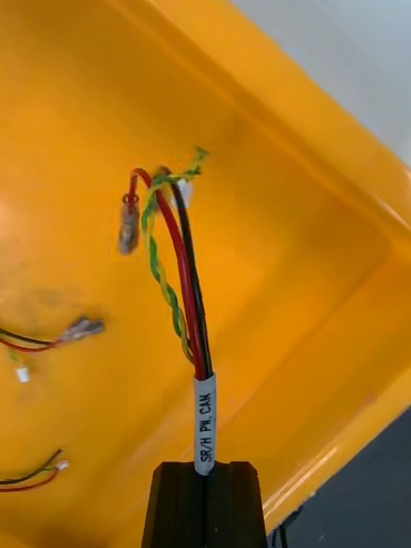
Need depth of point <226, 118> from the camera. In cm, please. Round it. roughly 20 cm
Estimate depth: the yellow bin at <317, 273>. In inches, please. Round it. roughly 9 in
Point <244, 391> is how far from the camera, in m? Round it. roughly 0.26 m
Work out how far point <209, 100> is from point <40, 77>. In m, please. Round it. roughly 0.07 m
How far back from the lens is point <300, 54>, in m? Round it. roughly 0.20 m
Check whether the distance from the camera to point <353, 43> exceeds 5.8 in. yes
